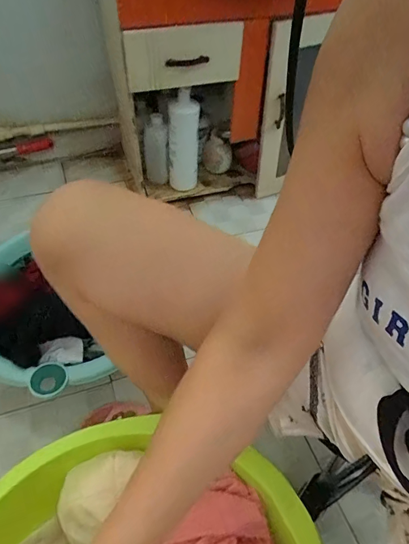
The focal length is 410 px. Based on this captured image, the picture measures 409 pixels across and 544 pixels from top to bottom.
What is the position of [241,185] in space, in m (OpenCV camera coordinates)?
(0.098, -0.231, 1.093)

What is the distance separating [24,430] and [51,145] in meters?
0.699

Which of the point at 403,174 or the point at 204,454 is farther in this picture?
the point at 204,454

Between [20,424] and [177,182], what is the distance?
644 mm

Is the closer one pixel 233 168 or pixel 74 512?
pixel 74 512

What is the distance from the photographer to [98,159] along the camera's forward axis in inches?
47.87

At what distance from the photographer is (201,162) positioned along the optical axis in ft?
3.402

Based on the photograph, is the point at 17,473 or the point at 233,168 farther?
the point at 233,168

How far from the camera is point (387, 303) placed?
272 mm

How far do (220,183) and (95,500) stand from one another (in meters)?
0.796

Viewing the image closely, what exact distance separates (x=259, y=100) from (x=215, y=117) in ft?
0.420

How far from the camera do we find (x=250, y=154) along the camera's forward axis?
1040 millimetres

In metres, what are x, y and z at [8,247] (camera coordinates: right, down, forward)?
(-0.370, -0.045, 0.769)

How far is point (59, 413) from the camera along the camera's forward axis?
71.9cm

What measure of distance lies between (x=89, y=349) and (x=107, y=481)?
226 millimetres

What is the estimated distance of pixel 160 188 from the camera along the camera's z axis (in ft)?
3.386

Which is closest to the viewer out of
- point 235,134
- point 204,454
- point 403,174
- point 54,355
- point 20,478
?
point 403,174

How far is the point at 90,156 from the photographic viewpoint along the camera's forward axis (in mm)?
1176

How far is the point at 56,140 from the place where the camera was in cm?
104.1

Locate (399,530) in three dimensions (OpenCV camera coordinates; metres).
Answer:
(0.205, 0.272, 0.429)

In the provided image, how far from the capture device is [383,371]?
35.2 cm

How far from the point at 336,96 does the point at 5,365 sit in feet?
1.913

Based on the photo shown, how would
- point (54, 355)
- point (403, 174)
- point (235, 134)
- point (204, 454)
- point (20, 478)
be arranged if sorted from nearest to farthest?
point (403, 174), point (204, 454), point (20, 478), point (54, 355), point (235, 134)
